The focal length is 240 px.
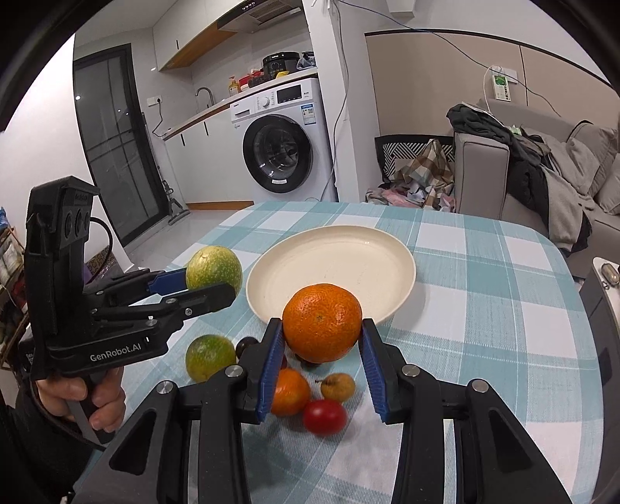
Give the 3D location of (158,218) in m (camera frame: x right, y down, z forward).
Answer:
(-1.629, -0.497, 1.928)

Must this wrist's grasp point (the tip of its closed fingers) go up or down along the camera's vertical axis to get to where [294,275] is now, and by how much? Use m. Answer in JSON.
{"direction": "up", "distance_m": 0.027}

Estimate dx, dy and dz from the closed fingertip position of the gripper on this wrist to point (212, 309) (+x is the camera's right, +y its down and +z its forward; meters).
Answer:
(-0.079, -0.007, 0.026)

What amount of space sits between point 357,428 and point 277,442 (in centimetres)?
6.3

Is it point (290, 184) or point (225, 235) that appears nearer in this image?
point (225, 235)

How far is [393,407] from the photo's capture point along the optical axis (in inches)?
2.51

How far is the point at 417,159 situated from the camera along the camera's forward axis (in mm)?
1270

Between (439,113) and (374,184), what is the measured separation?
653mm

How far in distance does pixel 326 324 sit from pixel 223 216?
1.873 meters

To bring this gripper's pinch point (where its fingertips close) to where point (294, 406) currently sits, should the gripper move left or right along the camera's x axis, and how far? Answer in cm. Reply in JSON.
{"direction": "left", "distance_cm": 2.0}

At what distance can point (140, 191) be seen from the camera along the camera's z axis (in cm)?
169.3

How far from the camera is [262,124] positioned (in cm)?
109.0

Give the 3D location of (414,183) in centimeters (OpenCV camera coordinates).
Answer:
(56.8, -52.1, 131.6)

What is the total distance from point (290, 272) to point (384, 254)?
0.409 ft

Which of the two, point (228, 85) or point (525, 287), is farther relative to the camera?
point (228, 85)

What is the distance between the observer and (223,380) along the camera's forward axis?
7.0 cm

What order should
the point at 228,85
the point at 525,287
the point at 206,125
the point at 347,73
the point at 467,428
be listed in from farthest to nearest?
the point at 228,85, the point at 206,125, the point at 347,73, the point at 525,287, the point at 467,428

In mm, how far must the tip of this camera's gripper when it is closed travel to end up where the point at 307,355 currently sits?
26

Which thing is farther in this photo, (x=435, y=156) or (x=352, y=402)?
(x=435, y=156)

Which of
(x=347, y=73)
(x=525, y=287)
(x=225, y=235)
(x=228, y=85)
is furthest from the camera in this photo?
(x=228, y=85)

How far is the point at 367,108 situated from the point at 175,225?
74.56 inches

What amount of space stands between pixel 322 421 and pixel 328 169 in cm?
120.7

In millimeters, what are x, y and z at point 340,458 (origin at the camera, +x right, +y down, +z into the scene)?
(14, 139, 132)

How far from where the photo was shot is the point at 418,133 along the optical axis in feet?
4.139

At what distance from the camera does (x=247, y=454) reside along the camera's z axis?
0.457 ft

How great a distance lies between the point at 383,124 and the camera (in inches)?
52.41

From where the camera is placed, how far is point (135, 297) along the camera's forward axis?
6.29 inches
